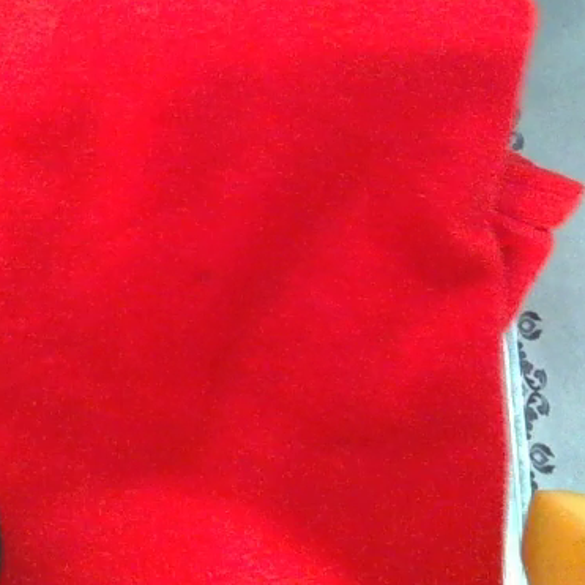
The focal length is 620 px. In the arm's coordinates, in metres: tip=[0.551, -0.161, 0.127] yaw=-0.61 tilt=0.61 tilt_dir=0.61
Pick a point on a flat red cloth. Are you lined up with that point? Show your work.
Flat red cloth: at (194, 251)
Spot straight below the gripper: (215, 478)
Offset right in the picture ~ -0.006 m
Offset up in the picture ~ 0.047 m
Picture right, in the arm's axes = (cos(yaw), sin(yaw)) = (cos(-0.61), sin(-0.61)) = (0.820, -0.573)
Picture up, in the arm's axes = (-sin(yaw), cos(yaw)) = (0.573, 0.820)
Move = offset right * picture right + offset up * picture up = -0.006 * (0.820, -0.573) + 0.047 * (0.573, 0.820) = (0.022, 0.042) m
Goal = tip + move = (0.551, -0.161) + (0.022, 0.042) = (0.573, -0.119) m
Length of the move = sqrt(0.022**2 + 0.042**2) = 0.047 m
Lined up (within 0.02 m)? 0.047 >= 0.02, so no
